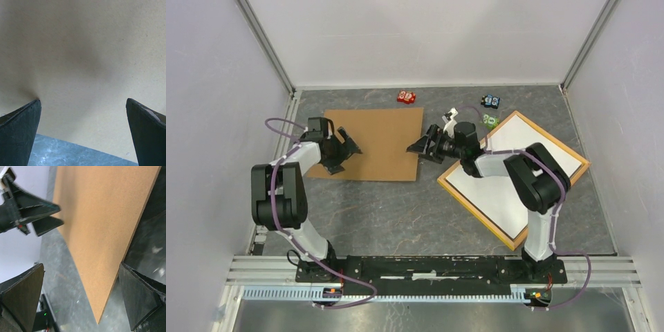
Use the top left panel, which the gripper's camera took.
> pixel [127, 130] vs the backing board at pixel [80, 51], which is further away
Pixel [127, 130].
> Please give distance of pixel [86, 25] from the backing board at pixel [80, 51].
Roughly 2.4 centimetres.
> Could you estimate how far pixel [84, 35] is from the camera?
Roughly 13.3 centimetres.
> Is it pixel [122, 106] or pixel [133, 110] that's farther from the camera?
Pixel [122, 106].
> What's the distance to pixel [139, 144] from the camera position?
Roughly 11.4 centimetres.
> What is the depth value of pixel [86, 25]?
Roughly 12.9 centimetres.
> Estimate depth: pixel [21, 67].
Roughly 12.6 centimetres.
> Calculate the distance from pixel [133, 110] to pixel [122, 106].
Roughly 7.3 centimetres.
